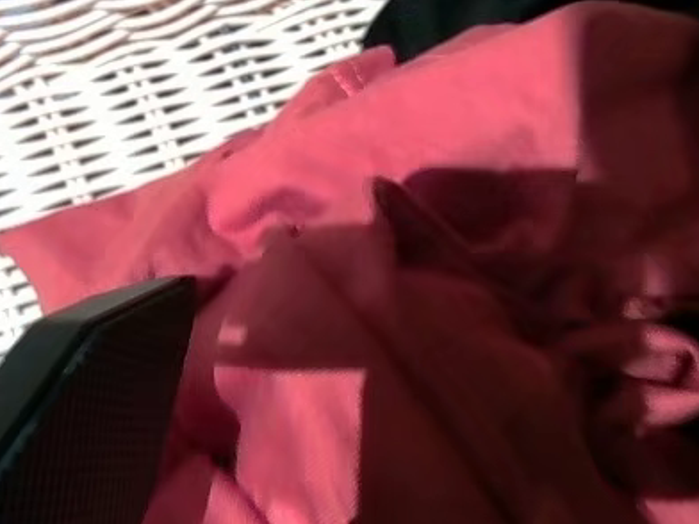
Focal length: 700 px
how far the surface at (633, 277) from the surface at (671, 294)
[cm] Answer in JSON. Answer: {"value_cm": 0.7}
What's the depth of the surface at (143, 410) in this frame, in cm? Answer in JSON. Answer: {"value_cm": 9.5}
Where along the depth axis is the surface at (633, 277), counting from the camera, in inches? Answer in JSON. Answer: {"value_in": 4.3}
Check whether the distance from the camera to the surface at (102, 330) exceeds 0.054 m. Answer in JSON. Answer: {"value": true}
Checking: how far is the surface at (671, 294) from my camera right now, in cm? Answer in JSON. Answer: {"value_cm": 11.0}
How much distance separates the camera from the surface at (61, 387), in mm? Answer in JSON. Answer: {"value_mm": 77}
